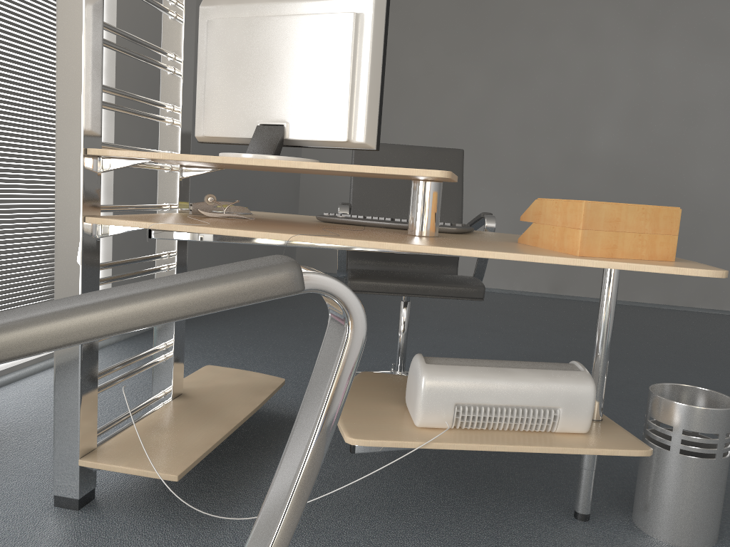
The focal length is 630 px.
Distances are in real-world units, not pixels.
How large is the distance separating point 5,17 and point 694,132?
512cm

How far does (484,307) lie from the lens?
16.2 ft

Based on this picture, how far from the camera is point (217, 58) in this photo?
1594 millimetres

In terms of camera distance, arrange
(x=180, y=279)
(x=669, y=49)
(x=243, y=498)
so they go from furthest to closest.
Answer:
(x=669, y=49)
(x=243, y=498)
(x=180, y=279)

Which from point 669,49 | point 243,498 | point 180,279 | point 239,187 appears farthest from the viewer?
point 669,49

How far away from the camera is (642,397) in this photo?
286cm

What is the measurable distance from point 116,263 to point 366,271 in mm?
897

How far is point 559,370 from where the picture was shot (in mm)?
1567

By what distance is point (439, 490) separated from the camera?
1.81 meters

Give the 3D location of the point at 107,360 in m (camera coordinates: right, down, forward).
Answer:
(-1.16, 0.39, 2.85)

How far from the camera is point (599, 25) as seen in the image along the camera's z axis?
5.41 metres

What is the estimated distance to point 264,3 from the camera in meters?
1.54

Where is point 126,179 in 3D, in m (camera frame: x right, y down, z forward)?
(-1.19, -0.47, 3.16)

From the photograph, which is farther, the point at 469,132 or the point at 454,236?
the point at 469,132

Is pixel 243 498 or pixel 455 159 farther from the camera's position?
pixel 455 159

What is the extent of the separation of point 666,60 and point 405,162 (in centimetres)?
378

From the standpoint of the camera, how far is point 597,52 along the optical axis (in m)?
5.44

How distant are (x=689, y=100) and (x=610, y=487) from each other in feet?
14.8

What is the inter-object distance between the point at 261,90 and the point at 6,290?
161 cm

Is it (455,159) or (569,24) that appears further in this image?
(569,24)

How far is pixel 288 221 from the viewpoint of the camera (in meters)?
1.82

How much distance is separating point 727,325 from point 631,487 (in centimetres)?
358

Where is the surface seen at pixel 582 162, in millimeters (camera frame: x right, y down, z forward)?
(1909, -981, 5561)
